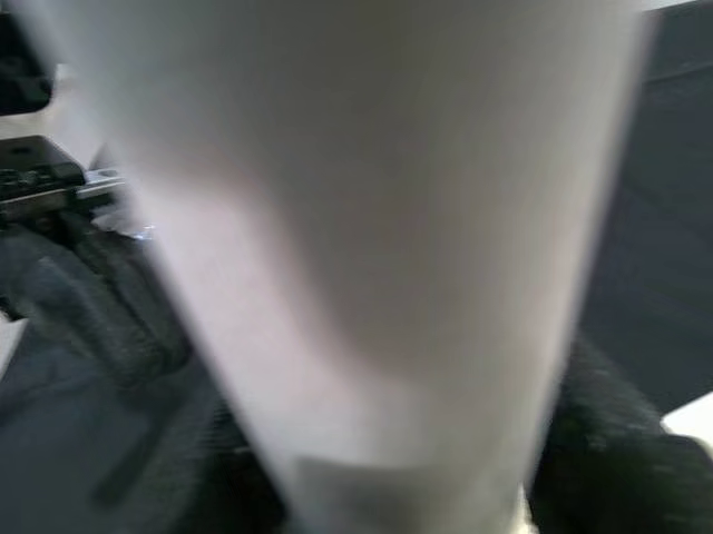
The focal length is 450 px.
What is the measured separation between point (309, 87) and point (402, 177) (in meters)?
0.013

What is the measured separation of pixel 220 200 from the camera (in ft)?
0.166

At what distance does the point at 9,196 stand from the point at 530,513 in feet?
0.614

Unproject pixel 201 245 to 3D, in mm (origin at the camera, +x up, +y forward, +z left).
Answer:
(2, 54, 19)

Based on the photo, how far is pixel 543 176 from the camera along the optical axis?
0.049m

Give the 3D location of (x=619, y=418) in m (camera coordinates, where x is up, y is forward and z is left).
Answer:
(-0.022, 0.062, -0.036)

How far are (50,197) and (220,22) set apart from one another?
0.166 metres

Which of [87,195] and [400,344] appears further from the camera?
[87,195]

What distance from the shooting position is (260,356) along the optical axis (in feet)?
0.202

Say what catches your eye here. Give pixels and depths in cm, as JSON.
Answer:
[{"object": "leg", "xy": [368, 223], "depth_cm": 4.9}]

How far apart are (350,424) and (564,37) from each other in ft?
0.177

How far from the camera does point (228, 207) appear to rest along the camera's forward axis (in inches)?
1.99

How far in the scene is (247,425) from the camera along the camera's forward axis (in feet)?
0.218

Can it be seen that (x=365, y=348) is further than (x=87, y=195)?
No

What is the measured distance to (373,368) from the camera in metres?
0.059

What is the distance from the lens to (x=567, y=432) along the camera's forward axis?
6.5cm

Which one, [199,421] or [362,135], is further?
[199,421]

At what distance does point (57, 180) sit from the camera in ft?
0.573
